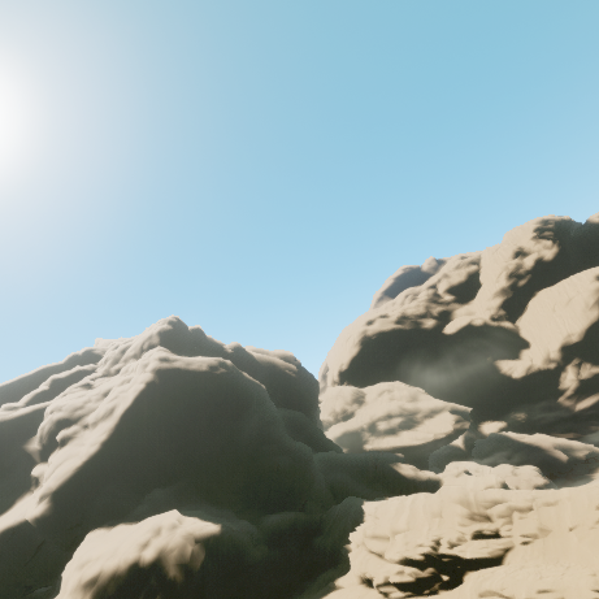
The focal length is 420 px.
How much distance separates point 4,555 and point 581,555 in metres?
33.5

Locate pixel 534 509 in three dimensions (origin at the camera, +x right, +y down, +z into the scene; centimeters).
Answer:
(1164, 1060, 2081)

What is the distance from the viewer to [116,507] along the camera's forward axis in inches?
1149

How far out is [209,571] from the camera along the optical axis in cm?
2298

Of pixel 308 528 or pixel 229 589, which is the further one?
pixel 308 528

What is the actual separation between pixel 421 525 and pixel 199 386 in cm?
2551

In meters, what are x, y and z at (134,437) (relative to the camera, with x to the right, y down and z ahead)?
(-14.53, 12.26, 35.61)

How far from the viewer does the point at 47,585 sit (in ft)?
88.6

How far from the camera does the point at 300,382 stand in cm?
6576

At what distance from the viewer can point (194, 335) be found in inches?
2450

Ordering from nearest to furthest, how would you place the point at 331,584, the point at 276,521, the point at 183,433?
1. the point at 331,584
2. the point at 276,521
3. the point at 183,433

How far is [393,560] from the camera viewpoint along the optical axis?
2059 centimetres

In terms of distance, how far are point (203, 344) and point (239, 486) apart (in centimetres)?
2967

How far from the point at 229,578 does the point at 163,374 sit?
2154 cm

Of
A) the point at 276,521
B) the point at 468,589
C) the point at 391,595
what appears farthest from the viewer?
the point at 276,521

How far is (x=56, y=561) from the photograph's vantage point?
2676 cm

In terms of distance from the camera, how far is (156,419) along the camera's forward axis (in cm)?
3746

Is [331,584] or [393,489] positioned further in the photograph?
[393,489]

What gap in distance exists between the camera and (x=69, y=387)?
154 ft

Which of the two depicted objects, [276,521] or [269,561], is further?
[276,521]

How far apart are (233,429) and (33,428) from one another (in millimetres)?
21170

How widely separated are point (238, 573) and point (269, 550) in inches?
143

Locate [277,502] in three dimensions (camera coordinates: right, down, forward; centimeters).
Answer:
(-191, 1690, 3377)
